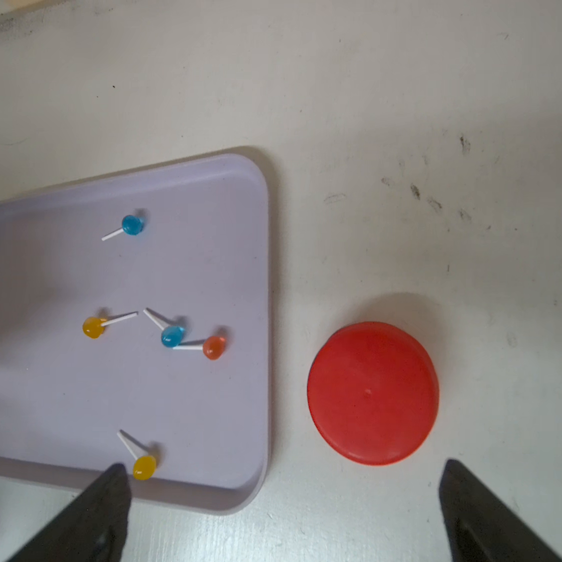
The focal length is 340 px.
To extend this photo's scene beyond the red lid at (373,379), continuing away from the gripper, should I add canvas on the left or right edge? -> Right
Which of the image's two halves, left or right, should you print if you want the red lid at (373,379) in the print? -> Right
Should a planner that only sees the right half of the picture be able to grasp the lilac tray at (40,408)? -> No
